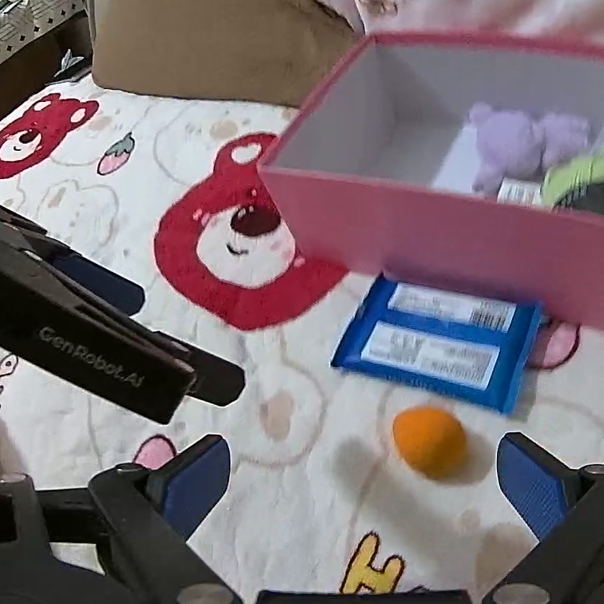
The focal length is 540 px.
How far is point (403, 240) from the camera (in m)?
0.358
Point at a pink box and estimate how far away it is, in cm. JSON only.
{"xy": [477, 235], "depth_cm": 31.8}
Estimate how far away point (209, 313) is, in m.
0.424
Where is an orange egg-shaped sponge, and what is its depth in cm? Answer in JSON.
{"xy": [431, 432], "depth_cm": 29.1}
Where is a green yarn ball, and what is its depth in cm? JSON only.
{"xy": [600, 184], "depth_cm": 31.8}
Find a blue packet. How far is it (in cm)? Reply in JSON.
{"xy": [442, 350], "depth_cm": 34.4}
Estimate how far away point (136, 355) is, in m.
0.153
